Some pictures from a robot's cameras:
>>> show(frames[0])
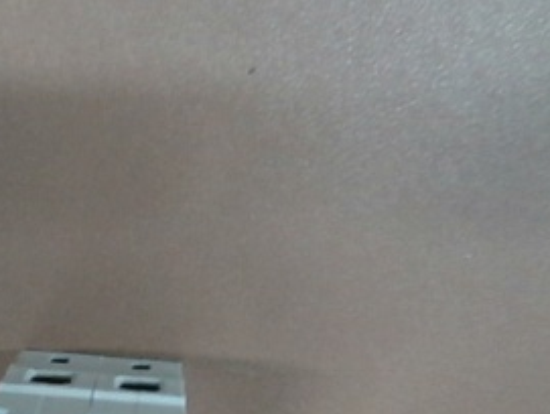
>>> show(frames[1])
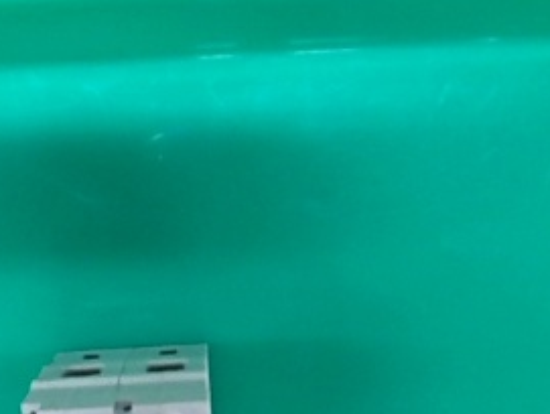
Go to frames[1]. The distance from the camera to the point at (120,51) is 17.0cm.
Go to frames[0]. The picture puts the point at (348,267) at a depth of 17.4cm.
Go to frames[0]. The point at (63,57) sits 15.9cm from the camera.
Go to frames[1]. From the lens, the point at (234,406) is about 18.5cm away.
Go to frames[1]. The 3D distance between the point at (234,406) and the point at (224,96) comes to 7.2cm.
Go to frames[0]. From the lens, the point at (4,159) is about 16.0cm away.
